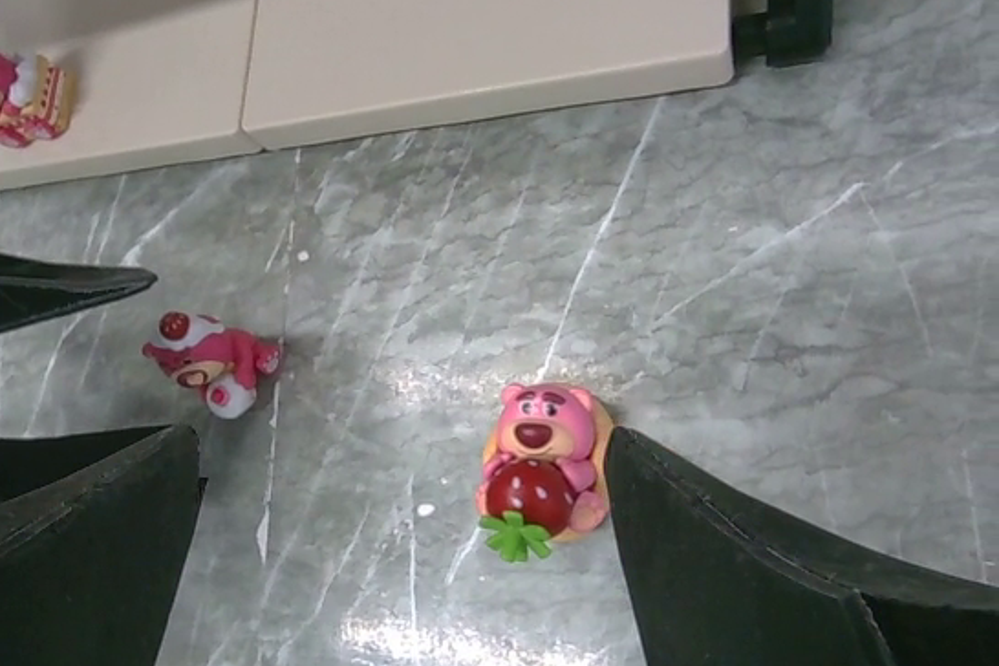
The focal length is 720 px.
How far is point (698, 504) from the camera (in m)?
0.100
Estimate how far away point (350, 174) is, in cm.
36.3
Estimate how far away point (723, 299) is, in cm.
27.9
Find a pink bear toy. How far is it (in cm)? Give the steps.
Position in the image: (220, 361)
Edge pixels: (159, 320), (254, 385)
Size in the image = √((254 − 159)² + (385 − 320)²) = 115 px
Real size ≈ 5.4 cm
Depth = focal length × real size ÷ size in the image = 720 × 5.4 ÷ 115 = 33.8 cm
